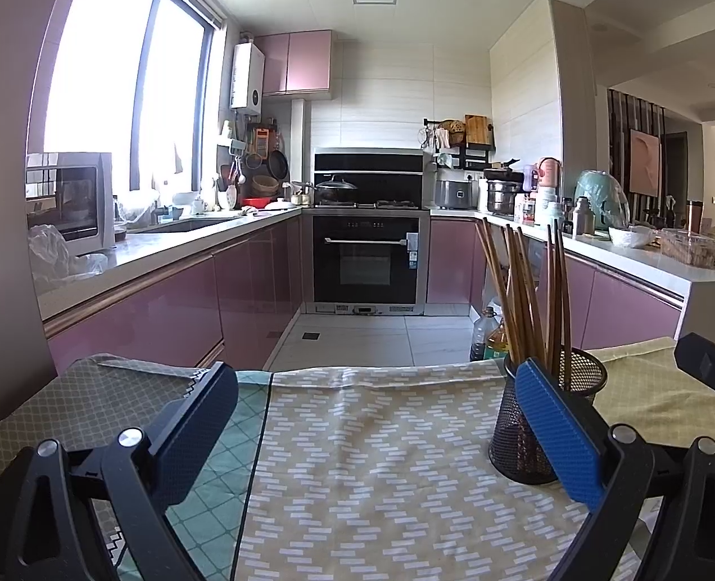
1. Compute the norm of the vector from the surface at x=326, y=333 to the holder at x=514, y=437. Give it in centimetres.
roughly 208.1 centimetres
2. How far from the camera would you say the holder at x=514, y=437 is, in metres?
roughly 0.238 metres
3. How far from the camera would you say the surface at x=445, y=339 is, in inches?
roughly 86.3 inches
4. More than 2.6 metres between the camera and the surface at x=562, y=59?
no
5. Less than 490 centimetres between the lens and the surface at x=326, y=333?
yes
